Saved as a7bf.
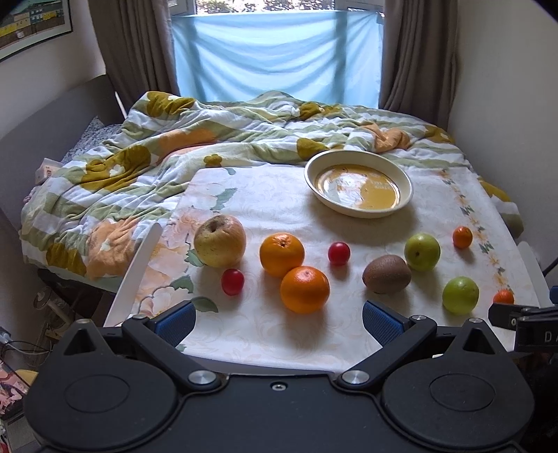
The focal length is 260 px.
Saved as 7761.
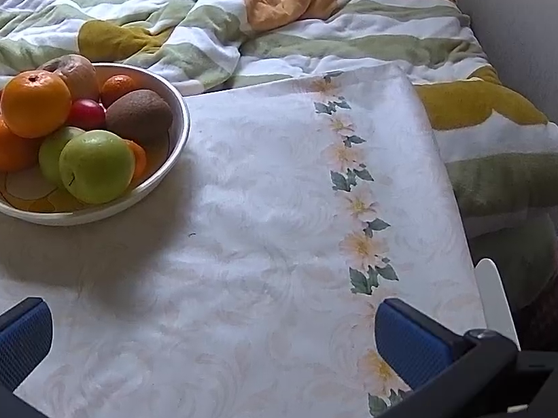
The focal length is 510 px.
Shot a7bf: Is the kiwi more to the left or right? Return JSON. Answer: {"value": "right"}
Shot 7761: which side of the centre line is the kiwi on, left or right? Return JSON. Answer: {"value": "left"}
